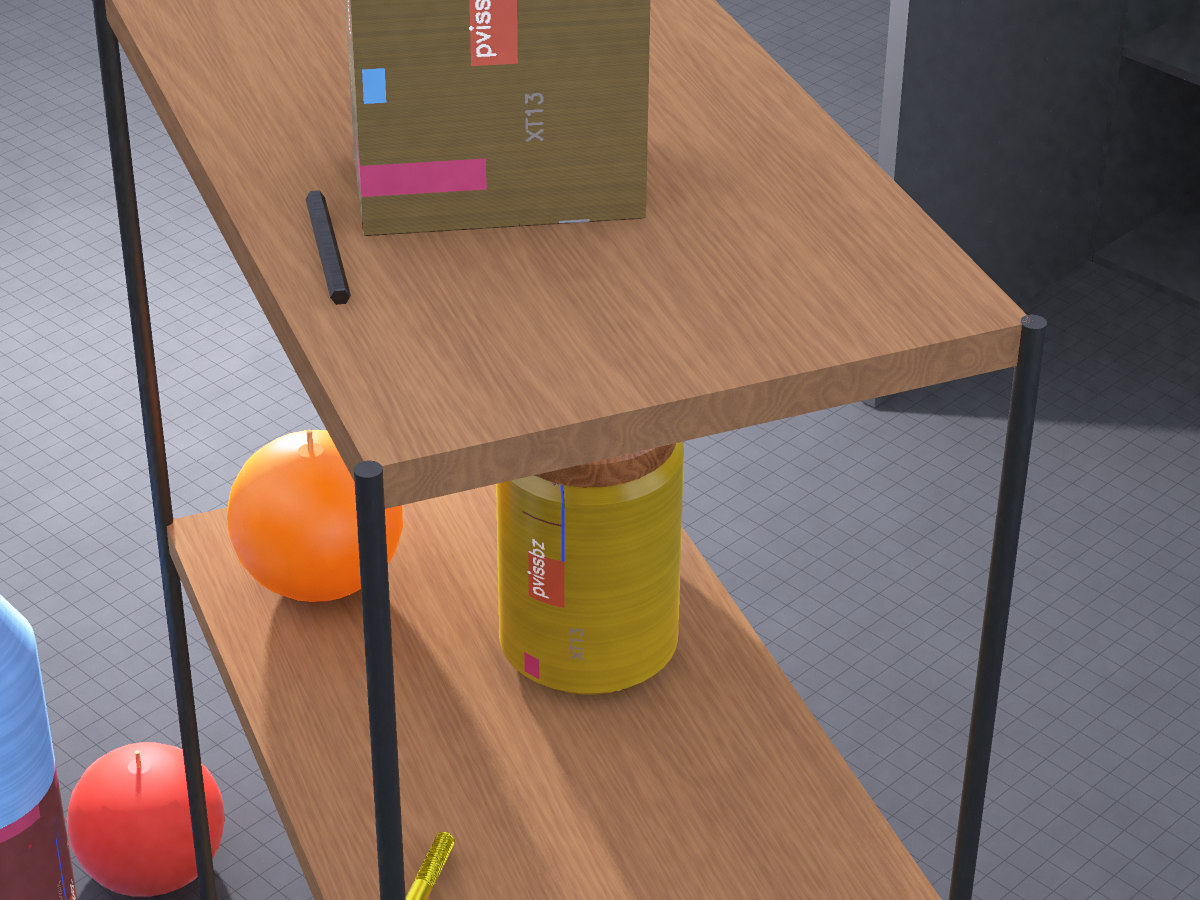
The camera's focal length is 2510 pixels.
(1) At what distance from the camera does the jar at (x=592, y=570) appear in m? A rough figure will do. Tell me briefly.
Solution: It's roughly 1.0 meters from the lens.
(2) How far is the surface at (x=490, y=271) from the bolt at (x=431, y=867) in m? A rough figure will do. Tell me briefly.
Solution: 0.3 meters
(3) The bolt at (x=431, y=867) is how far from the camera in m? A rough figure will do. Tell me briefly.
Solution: It's roughly 1.0 meters from the lens.
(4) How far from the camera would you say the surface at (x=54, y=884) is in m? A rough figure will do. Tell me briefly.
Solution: Depth: 1.2 meters.
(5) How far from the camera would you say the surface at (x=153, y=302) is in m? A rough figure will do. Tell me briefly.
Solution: Roughly 1.9 meters from the viewpoint.
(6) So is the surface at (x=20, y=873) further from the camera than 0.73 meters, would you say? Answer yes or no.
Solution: yes
